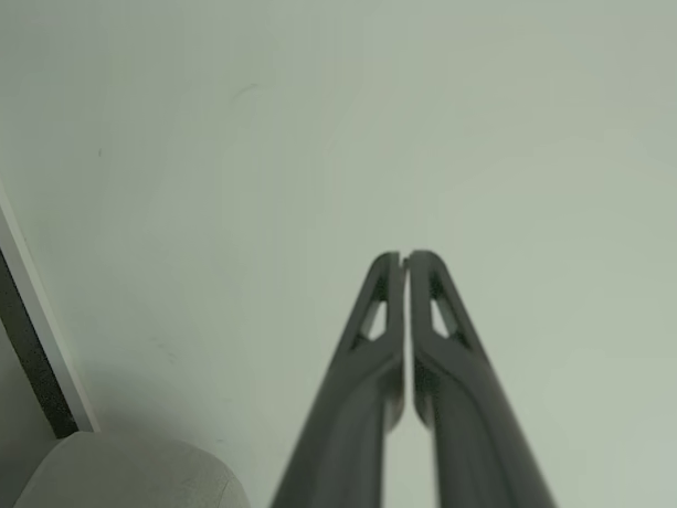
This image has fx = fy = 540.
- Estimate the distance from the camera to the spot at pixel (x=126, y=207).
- 25.5 in.
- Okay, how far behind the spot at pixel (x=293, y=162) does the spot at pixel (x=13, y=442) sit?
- 6.9 in.
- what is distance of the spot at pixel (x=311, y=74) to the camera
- 21.5 in.
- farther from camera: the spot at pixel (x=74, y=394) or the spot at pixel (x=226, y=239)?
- The spot at pixel (x=74, y=394).
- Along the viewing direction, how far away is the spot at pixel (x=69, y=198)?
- 25.6 in.
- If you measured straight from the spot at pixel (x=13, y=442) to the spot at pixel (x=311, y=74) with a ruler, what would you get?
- 25.4 in.
